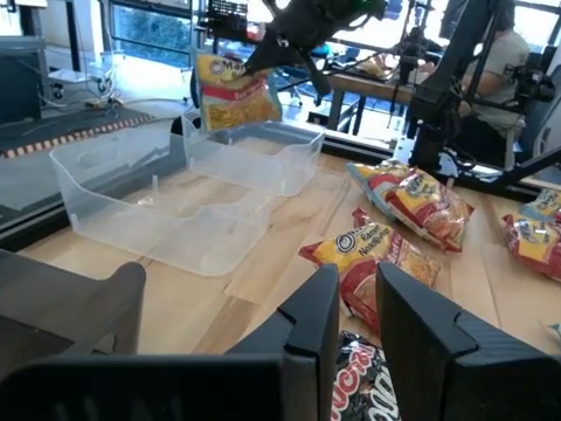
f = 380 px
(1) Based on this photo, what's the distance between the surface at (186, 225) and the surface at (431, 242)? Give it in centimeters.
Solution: 30.5 centimeters
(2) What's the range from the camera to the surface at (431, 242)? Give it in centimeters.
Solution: 47.0 centimeters
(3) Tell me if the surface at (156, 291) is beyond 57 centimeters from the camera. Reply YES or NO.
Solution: NO
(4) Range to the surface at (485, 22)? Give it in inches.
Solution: 23.4 inches
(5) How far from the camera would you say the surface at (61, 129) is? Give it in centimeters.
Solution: 307.4 centimeters
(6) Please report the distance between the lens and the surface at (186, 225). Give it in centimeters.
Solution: 34.7 centimeters
